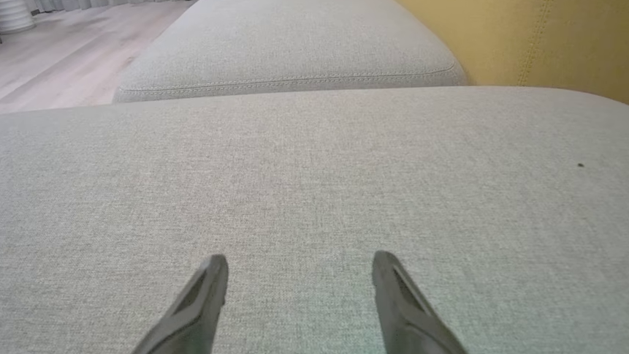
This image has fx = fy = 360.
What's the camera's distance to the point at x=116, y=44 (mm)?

I'd say 2141 mm.

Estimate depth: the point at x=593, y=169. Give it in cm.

Approximately 24.4 cm.

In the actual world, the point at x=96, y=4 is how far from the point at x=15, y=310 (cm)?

Close to 402.9 cm.

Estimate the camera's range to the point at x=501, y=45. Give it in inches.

Roughly 21.5 in.

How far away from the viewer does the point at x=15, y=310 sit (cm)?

Looks like 14.6 cm.

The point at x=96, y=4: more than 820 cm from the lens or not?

no

